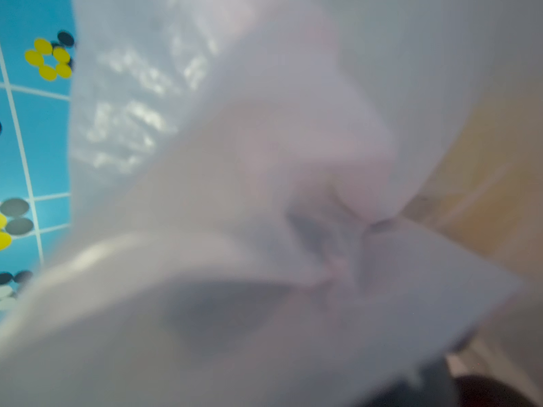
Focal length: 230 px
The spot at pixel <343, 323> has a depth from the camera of 68mm.
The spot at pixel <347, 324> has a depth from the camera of 69mm.
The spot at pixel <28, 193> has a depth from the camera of 324mm.
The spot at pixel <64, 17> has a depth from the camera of 308mm.
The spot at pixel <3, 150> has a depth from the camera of 297mm.
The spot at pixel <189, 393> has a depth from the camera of 67mm.
